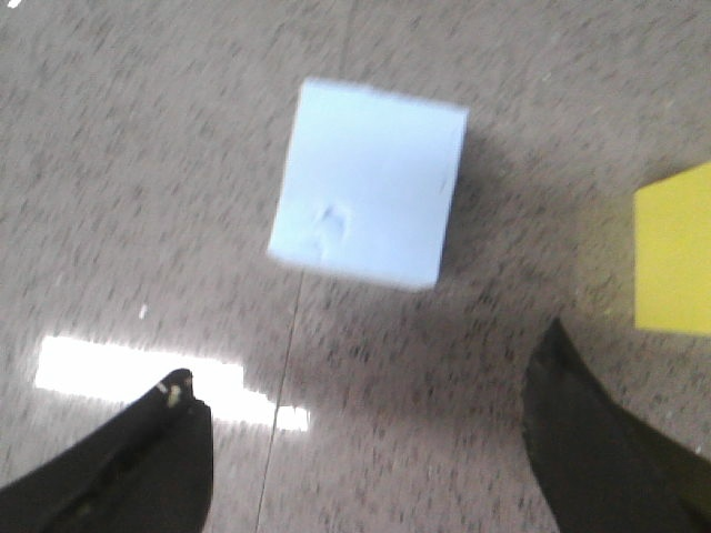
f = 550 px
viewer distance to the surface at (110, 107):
25.0 centimeters.
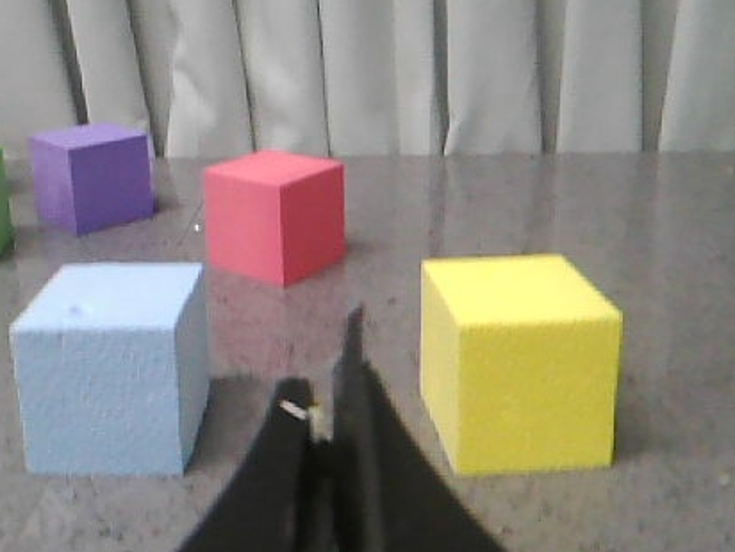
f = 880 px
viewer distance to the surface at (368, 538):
8.0 centimeters.
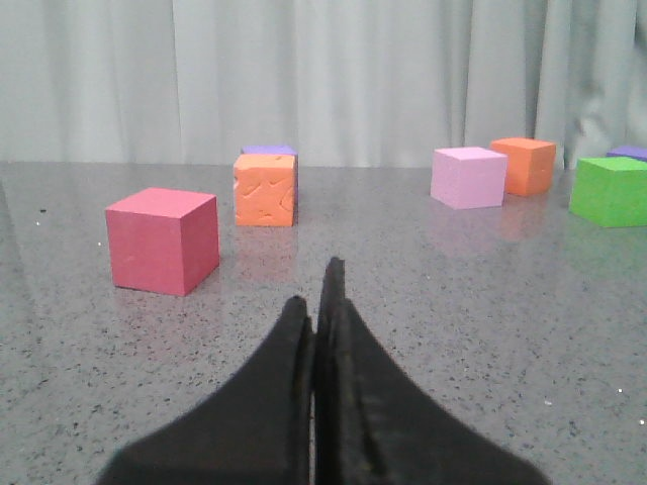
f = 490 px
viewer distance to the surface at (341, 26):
73.5 centimeters.
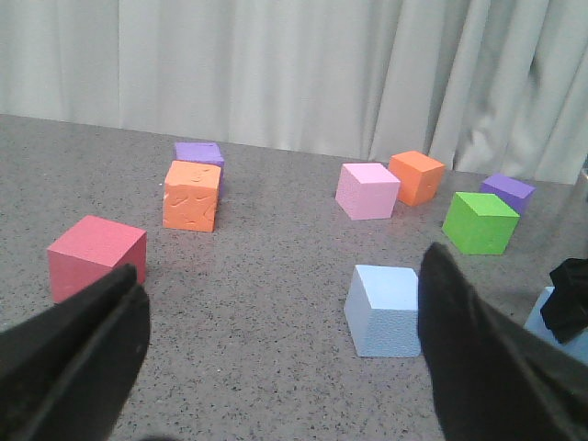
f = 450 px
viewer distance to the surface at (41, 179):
59.6 centimeters.
